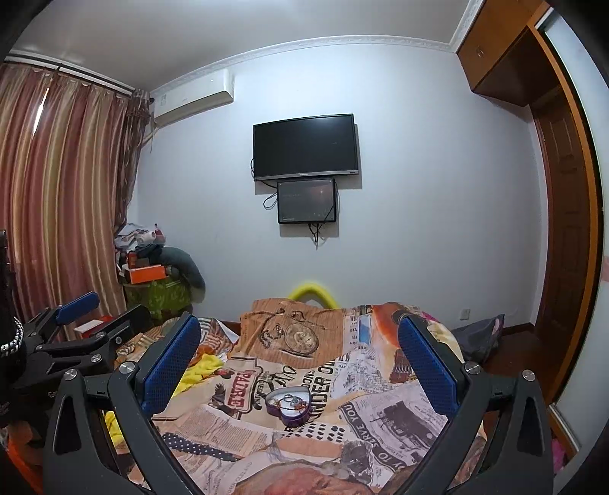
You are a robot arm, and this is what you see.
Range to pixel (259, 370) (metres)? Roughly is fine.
~0.7 meters
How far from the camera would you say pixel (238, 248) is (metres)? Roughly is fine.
~1.8 meters
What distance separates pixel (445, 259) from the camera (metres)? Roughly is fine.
~1.4 meters
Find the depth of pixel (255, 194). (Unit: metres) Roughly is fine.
~1.7 meters
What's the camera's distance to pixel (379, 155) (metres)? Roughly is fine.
~1.4 meters
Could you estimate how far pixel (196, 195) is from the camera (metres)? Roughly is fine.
~1.8 meters
